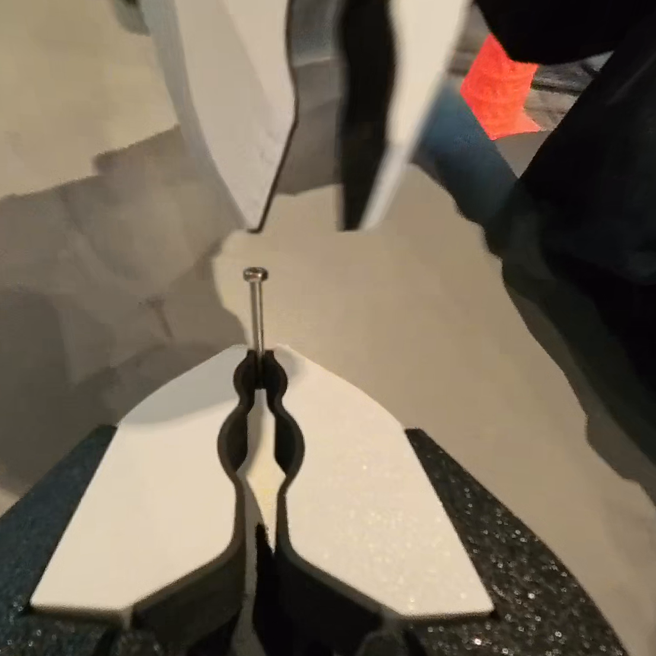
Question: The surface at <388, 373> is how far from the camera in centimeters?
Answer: About 21.3 centimeters

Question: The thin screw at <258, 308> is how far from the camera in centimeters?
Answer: About 12.5 centimeters

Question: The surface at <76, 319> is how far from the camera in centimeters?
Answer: About 17.6 centimeters

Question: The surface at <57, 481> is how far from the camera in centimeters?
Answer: About 7.4 centimeters

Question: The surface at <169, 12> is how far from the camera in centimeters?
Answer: About 8.2 centimeters

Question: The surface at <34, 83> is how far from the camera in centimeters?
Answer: About 25.9 centimeters

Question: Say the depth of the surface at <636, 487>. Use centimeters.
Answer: About 21.8 centimeters

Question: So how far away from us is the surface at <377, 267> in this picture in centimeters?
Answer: About 25.5 centimeters

